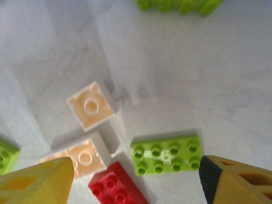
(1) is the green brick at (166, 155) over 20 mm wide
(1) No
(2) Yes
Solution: (2) Yes
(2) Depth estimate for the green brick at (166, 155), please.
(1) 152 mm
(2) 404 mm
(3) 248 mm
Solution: (1) 152 mm
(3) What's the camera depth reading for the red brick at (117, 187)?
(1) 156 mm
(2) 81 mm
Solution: (1) 156 mm
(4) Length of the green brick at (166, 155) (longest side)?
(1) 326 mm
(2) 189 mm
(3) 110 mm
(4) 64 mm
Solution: (4) 64 mm
